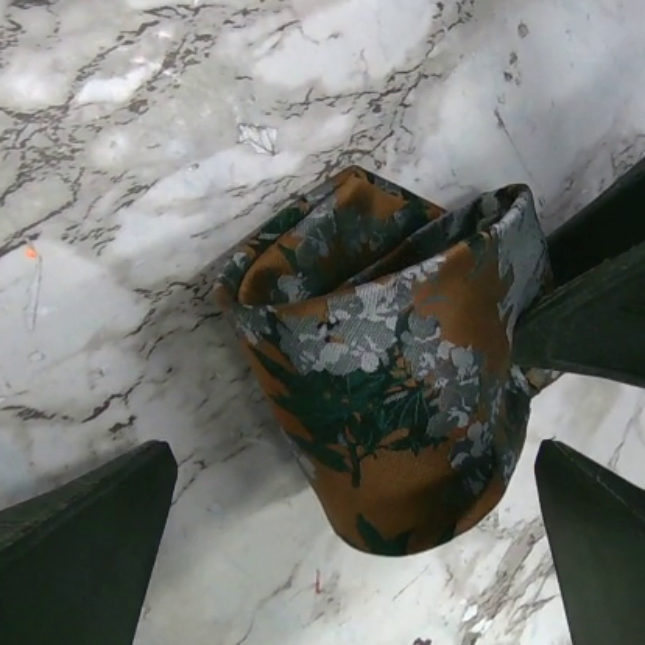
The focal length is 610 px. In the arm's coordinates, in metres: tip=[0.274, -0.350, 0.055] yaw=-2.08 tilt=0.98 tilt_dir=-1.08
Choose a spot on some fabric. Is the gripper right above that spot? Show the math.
Fabric: at (374, 301)
Going straight down, the gripper lands at: (354, 455)
Offset right in the image ≈ -0.007 m (measured in the arm's xy plane; from this camera angle, the point appears right of the landing spot)
Offset up in the image ≈ 0.036 m
Image right, in the arm's axes = (cos(yaw), sin(yaw)) = (cos(-2.08), sin(-2.08)) = (-0.487, -0.873)
Image up, in the arm's axes = (-sin(yaw), cos(yaw)) = (0.873, -0.487)
Move = offset right * image right + offset up * image up = -0.007 * (-0.487, -0.873) + 0.036 * (0.873, -0.487) = (0.035, -0.011) m
Target = tip + move = (0.274, -0.350) + (0.035, -0.011) = (0.309, -0.361) m
Length of the move = sqrt(0.035^2 + (-0.011)^2) = 0.037 m
Lined up (within 0.02 m)? 0.037 >= 0.02, so no
